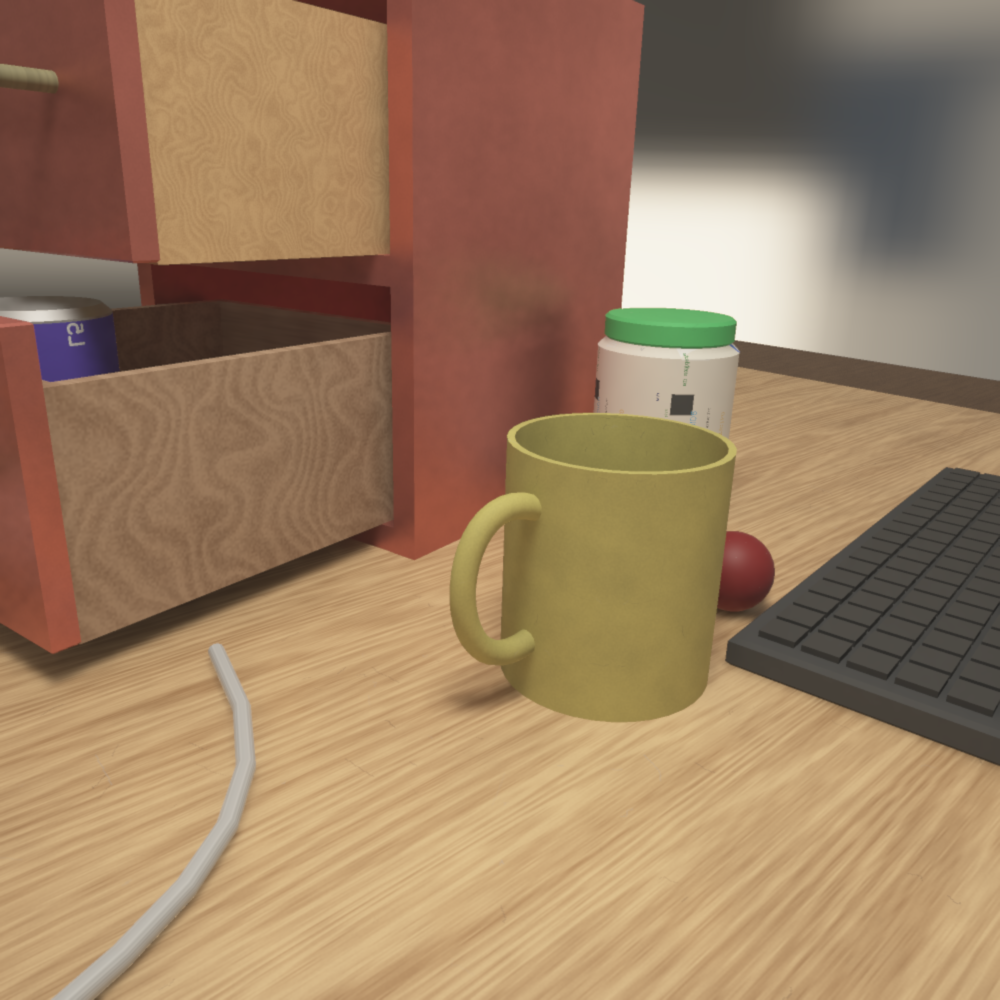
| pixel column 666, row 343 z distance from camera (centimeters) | 50.0 |
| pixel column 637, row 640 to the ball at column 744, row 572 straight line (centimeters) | 10.7 |
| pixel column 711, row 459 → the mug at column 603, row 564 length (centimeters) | 7.9 |
